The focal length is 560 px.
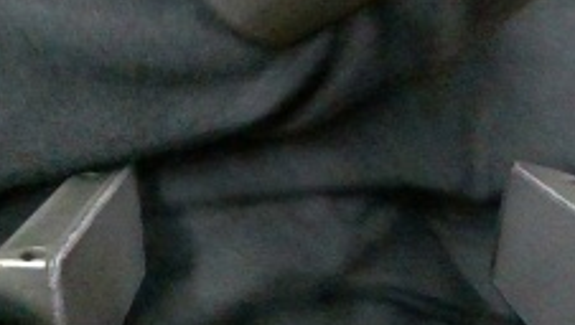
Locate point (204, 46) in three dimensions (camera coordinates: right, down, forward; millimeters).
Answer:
(-13, -18, 87)

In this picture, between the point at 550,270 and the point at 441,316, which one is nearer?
the point at 550,270

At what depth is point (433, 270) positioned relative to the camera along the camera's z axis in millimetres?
117

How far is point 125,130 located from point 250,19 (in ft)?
0.093

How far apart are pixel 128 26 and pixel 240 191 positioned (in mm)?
41

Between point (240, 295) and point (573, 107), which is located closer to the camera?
point (240, 295)

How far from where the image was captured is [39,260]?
0.201ft

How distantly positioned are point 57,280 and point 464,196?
8.4cm

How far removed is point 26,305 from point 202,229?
48 millimetres

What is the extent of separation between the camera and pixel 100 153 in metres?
0.088

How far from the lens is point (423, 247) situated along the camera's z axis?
119 millimetres

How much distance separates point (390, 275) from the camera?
0.115 m

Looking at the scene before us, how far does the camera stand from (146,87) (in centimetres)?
8.7

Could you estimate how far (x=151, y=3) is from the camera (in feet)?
0.283

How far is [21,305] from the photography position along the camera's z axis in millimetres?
62

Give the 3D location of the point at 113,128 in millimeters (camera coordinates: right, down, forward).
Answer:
(-28, -5, 87)

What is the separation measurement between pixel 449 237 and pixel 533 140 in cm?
2.7

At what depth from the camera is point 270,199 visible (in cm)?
11.4

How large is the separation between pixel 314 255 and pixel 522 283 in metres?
0.039

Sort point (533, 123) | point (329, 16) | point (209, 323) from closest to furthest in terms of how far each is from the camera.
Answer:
point (329, 16) < point (209, 323) < point (533, 123)

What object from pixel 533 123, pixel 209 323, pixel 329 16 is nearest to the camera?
pixel 329 16

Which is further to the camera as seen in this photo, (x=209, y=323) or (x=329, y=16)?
(x=209, y=323)

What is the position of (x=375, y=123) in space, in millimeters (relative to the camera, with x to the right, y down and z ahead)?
(19, -8, 119)
